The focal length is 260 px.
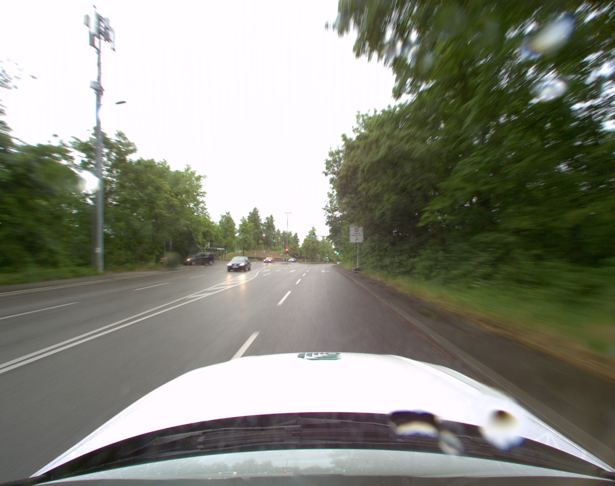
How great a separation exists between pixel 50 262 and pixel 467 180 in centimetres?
2246

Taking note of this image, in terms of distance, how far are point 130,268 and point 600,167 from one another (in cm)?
2823

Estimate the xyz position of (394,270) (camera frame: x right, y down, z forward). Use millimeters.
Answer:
(4745, 1461, 13851)

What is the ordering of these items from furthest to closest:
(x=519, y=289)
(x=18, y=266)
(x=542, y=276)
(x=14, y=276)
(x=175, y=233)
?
(x=175, y=233), (x=18, y=266), (x=14, y=276), (x=542, y=276), (x=519, y=289)

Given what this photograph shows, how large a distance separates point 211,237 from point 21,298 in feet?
139

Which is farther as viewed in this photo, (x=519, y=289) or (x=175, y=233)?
(x=175, y=233)

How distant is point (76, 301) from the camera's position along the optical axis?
29.2 ft

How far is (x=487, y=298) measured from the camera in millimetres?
6276

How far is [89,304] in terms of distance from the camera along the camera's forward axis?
8.28 m

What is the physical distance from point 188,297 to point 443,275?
910cm

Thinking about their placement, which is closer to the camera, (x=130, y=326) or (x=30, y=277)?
(x=130, y=326)

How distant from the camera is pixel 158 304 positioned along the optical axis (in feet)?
26.5

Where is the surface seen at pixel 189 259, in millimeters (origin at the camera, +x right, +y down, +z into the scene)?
(-16183, 2345, 36656)

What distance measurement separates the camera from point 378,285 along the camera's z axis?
39.7 ft

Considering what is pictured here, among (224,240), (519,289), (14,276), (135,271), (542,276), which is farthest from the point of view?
(224,240)

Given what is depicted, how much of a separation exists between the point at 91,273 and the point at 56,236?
3.60 meters

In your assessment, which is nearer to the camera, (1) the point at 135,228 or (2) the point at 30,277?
(2) the point at 30,277

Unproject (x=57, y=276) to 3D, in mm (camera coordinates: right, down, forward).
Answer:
(-13867, 1847, 14924)

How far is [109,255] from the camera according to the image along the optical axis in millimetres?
24575

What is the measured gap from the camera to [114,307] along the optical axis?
785 cm

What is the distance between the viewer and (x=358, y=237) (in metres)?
23.1

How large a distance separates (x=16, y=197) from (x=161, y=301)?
11413mm

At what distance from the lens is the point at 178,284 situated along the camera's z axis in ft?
44.8
